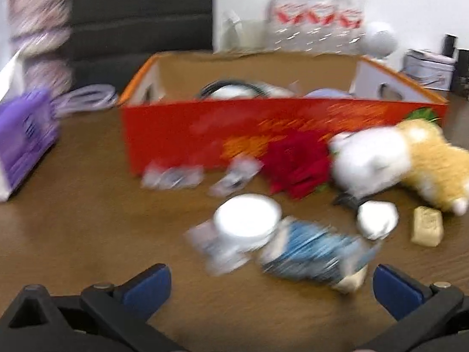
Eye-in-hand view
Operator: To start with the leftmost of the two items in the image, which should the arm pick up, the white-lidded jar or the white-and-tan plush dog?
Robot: the white-lidded jar
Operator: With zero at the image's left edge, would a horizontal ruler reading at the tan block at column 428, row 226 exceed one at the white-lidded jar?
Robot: yes
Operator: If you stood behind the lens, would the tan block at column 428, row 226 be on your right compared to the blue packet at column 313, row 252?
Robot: yes
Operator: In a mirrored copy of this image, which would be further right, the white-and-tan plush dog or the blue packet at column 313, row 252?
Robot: the blue packet
